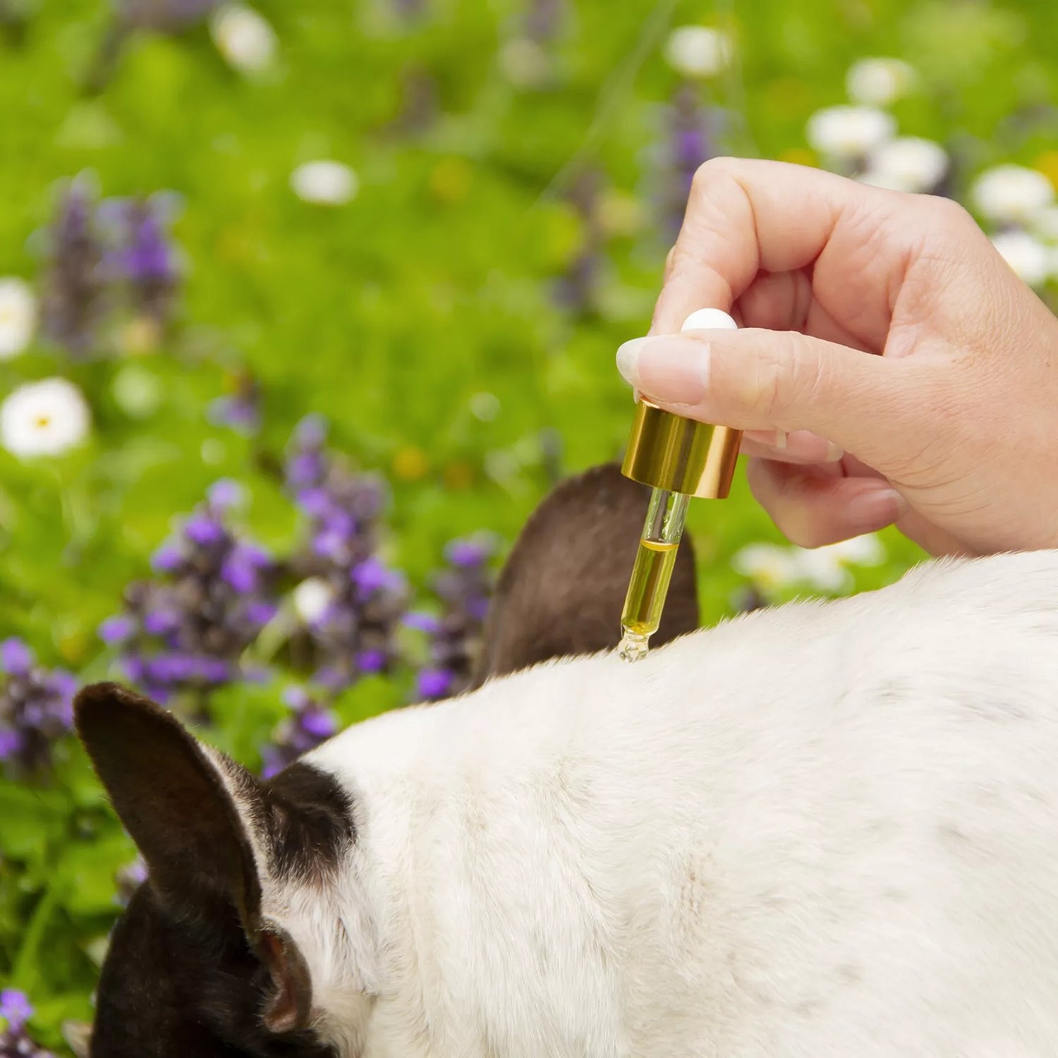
Ignoring perspective, which is bigger, the gold dropper cap @ 683,440 or the glass dropper pipette @ 672,490?
Answer: The glass dropper pipette
The glass pipette tube @ 652,571 — depth?
Answer: 0.388 m
I need the width of the glass dropper pipette @ 672,490.
Answer: 0.020 m
Does the gold dropper cap @ 683,440 fit in 0.043 m of space side to side?
Answer: Yes
Not the length, the width: how wide is the glass pipette tube @ 652,571?
Answer: 0.008 m
